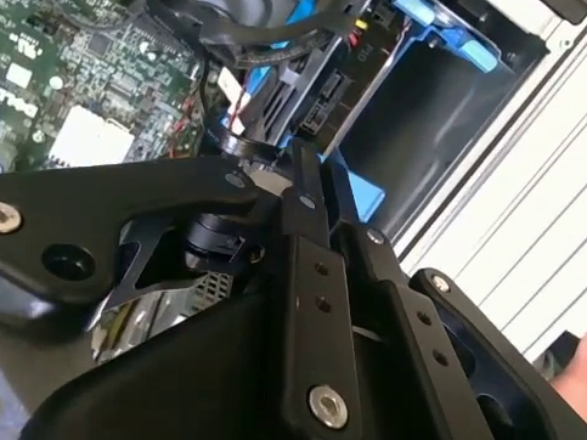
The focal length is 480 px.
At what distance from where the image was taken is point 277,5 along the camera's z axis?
313 millimetres

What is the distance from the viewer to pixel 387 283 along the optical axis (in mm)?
104

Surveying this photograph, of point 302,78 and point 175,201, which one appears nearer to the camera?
point 175,201

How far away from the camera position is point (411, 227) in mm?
213

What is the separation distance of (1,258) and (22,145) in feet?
1.017

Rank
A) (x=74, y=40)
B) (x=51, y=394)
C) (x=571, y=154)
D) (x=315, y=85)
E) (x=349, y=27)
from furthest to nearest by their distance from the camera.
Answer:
1. (x=571, y=154)
2. (x=74, y=40)
3. (x=315, y=85)
4. (x=349, y=27)
5. (x=51, y=394)

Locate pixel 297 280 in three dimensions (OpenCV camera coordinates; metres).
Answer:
(0.001, 0.011, 0.089)

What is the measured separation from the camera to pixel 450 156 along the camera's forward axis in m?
0.214

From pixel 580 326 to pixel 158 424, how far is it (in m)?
0.654

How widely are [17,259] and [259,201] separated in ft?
0.198

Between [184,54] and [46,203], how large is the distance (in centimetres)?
25.6

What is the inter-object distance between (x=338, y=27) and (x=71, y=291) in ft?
0.484

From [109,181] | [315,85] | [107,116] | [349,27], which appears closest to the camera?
[109,181]

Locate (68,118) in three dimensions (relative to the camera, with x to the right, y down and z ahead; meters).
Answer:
(-0.153, -0.069, 0.322)

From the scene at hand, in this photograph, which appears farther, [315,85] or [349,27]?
[315,85]

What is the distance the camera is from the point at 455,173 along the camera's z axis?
20.3 cm

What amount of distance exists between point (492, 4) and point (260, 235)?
12.6 cm

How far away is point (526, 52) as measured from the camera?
7.29 inches

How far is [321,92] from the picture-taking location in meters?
0.200

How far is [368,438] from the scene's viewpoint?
7.5cm

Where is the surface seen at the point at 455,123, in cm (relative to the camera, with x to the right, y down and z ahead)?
(7.7, -4.6, 22.7)

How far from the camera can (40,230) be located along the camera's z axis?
0.075 metres

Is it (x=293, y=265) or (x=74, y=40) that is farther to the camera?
(x=74, y=40)
